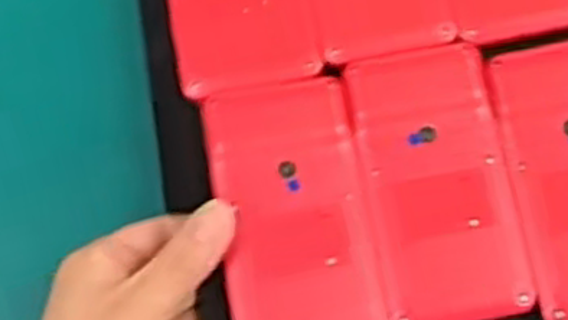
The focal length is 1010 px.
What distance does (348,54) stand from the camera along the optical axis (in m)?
0.450

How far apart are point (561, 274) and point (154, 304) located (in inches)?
6.57

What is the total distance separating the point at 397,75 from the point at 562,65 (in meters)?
0.073

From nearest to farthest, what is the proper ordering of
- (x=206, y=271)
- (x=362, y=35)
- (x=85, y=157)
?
(x=206, y=271), (x=362, y=35), (x=85, y=157)

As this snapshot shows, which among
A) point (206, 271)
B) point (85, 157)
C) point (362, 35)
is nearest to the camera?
point (206, 271)

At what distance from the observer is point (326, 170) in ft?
1.423

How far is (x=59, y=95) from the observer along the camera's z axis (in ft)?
1.951

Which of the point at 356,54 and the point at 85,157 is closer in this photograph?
the point at 356,54

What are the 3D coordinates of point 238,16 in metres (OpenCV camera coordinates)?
(-0.020, -0.065, 0.458)

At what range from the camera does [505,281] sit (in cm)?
42.0

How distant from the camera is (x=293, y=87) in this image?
17.54 inches

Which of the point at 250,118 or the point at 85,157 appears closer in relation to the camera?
the point at 250,118

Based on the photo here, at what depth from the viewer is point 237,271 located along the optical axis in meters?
0.421

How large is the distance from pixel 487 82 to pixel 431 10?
0.043m

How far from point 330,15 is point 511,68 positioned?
85mm

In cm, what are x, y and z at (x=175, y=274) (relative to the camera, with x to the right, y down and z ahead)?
(-4.3, 4.5, 40.9)

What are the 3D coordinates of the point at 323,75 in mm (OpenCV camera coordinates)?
(18, -37, 447)

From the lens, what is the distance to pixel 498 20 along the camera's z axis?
0.448m

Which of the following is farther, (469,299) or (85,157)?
(85,157)

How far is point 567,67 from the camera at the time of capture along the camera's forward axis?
43.7 centimetres

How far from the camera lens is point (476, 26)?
0.449 m

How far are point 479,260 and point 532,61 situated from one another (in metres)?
0.091

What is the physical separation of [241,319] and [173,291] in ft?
0.100
